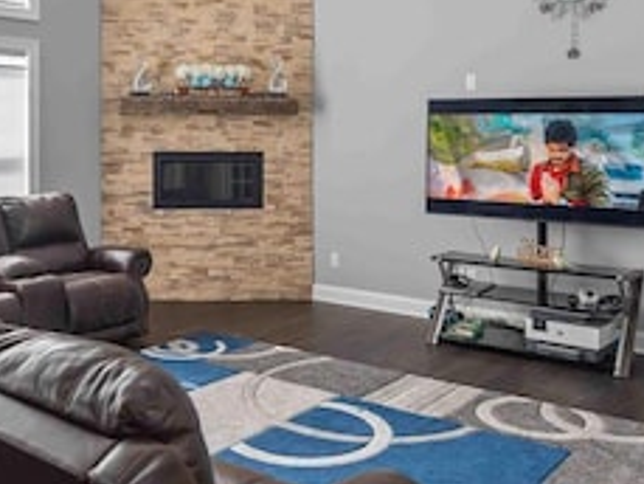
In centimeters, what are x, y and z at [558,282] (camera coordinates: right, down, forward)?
(155, 24, 594)

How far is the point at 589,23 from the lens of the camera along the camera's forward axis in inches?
227

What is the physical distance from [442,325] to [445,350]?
0.71ft

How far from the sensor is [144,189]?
6.90m

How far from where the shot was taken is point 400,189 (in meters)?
6.64

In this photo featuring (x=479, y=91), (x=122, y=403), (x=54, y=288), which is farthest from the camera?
(x=479, y=91)

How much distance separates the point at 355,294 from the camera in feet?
22.8

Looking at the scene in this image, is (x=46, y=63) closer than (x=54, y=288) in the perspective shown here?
No

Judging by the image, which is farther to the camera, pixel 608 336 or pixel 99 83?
pixel 99 83

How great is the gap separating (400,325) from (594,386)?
5.35ft

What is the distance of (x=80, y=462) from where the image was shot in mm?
1468

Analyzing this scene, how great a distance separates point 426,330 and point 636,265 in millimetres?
1430

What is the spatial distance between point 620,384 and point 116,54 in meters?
4.45

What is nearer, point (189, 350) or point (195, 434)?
point (195, 434)

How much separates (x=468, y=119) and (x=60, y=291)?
9.79ft

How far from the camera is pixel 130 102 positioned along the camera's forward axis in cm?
668

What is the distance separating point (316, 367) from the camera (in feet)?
16.8

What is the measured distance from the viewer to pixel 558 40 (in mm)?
5871

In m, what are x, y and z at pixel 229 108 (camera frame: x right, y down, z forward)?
(-0.79, -1.12, 6.81)

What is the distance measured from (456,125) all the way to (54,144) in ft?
10.3

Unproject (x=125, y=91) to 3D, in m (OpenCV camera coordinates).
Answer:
(-1.69, -1.28, 6.82)

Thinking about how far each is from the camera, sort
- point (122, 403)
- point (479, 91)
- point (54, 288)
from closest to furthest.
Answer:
point (122, 403) → point (54, 288) → point (479, 91)

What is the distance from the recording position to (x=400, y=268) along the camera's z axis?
21.9 feet
